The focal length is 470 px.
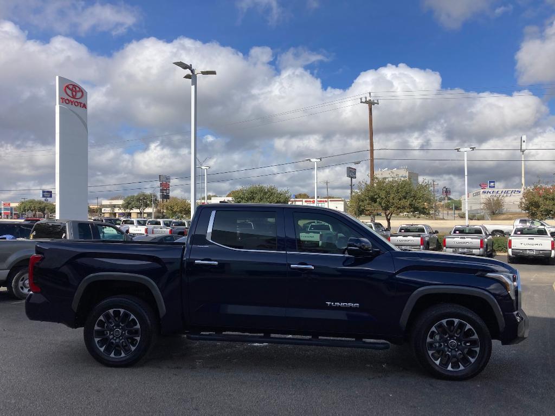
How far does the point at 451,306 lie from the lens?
16.8 ft

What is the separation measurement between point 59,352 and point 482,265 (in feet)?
17.4

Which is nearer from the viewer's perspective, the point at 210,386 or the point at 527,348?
the point at 210,386

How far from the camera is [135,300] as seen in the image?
18.1 feet

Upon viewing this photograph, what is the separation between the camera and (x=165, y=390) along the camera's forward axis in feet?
15.6

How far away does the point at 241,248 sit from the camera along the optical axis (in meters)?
5.41

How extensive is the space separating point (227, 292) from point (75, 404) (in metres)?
1.82

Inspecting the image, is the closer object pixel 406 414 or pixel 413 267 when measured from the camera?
pixel 406 414

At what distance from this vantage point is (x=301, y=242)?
5.37m

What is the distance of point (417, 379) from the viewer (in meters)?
5.15

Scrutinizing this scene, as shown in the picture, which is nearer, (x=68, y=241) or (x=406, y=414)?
(x=406, y=414)

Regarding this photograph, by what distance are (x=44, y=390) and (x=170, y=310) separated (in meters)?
1.45

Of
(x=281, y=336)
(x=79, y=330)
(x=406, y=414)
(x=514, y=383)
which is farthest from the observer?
(x=79, y=330)

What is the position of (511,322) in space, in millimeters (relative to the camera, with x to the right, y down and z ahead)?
(2490, 1220, 5008)

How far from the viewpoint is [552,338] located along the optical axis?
274 inches

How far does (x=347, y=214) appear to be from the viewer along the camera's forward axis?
18.6ft

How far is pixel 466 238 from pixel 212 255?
16.7 m

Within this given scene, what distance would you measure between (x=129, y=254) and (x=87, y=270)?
0.54 m

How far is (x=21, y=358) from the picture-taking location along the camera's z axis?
5.80 m

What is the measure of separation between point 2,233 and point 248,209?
8.28 metres

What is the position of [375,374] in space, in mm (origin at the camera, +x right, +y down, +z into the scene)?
(1107, 1885, 5320)

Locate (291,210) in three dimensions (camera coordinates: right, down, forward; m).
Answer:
(0.17, 0.03, 5.57)

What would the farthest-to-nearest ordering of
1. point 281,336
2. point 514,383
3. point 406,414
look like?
point 281,336, point 514,383, point 406,414
